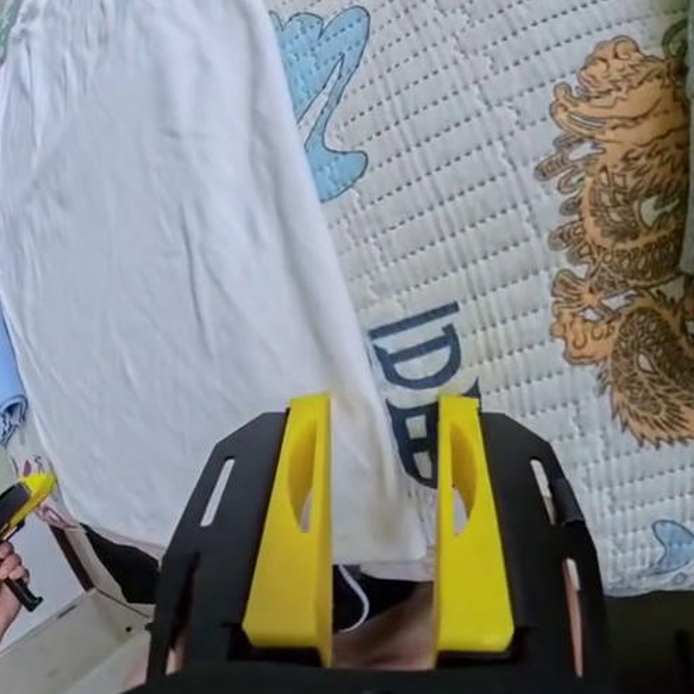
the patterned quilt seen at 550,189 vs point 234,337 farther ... point 234,337
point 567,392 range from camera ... 0.124 m
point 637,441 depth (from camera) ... 0.113 m
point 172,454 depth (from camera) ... 0.251 m
